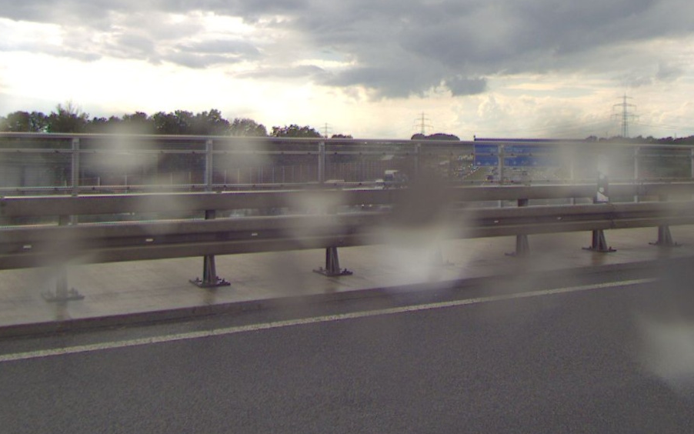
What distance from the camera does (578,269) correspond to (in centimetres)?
847

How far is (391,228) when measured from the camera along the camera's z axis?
305 inches

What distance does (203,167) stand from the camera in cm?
1033

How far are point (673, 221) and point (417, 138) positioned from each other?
4.30m

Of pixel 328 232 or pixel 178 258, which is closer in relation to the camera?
pixel 328 232

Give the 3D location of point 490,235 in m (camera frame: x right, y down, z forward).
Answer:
(1.91, 0.22, 10.30)

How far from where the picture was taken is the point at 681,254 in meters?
9.55

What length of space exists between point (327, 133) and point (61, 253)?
19.4ft

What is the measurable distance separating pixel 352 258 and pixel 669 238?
16.2ft

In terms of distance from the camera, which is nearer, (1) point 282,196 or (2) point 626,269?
(1) point 282,196

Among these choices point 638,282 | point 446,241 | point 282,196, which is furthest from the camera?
point 446,241

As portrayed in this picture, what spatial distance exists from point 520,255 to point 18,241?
215 inches

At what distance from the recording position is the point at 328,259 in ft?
25.6

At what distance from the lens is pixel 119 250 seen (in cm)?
630

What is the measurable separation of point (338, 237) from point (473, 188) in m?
2.02

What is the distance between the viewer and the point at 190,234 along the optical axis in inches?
265

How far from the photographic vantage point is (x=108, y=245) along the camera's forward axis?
6.28m

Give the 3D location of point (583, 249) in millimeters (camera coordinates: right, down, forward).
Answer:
(2841, 366, 9350)

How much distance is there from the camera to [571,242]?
984 centimetres

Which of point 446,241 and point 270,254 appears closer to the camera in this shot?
point 270,254

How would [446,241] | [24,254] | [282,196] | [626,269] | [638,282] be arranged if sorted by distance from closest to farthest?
[24,254]
[282,196]
[638,282]
[626,269]
[446,241]

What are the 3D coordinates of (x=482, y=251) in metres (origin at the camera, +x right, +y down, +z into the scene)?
(1.56, 0.37, 8.96)

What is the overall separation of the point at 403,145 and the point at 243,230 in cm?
583
